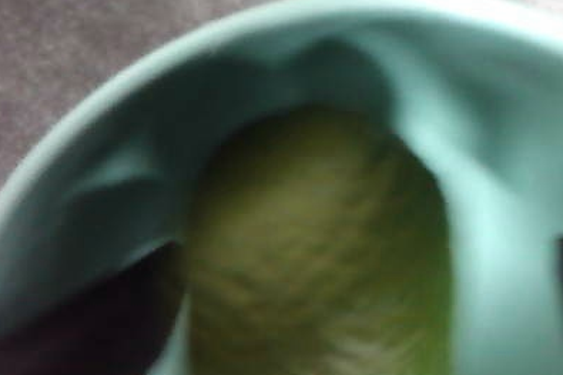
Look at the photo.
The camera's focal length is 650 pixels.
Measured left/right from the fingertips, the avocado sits 9 mm left.
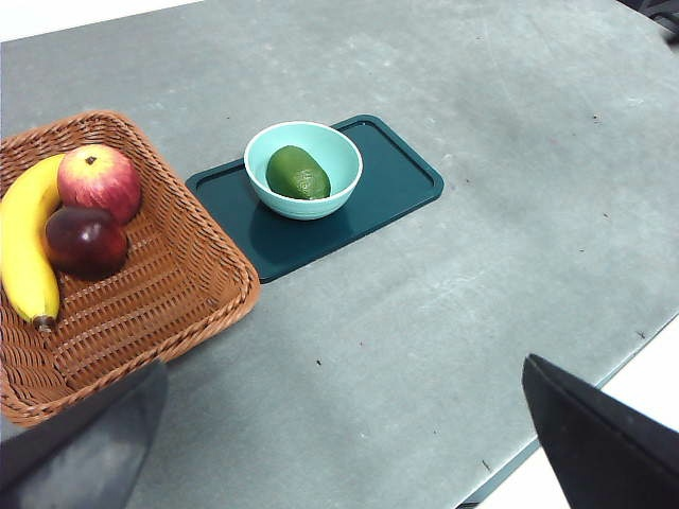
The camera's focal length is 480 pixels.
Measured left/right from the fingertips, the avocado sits 51 mm left.
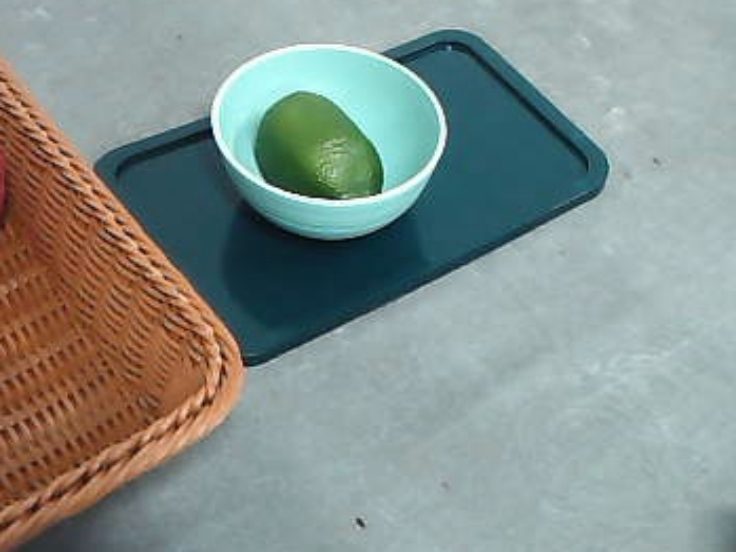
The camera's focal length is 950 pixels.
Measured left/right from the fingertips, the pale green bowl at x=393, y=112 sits 14 mm left.
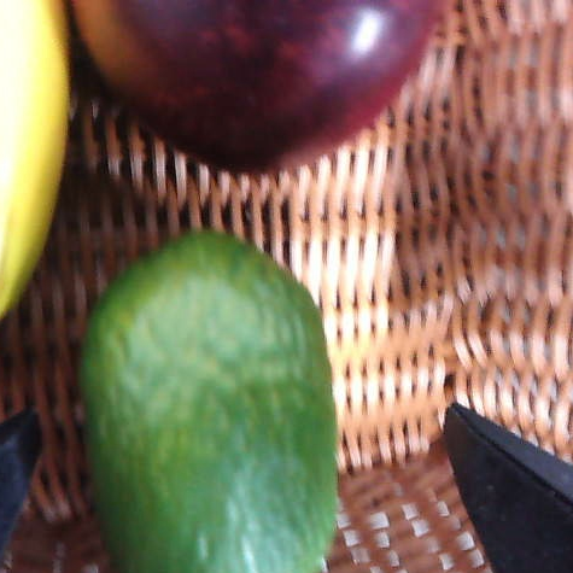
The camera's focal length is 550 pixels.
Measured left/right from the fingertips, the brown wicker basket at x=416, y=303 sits 50 mm right.
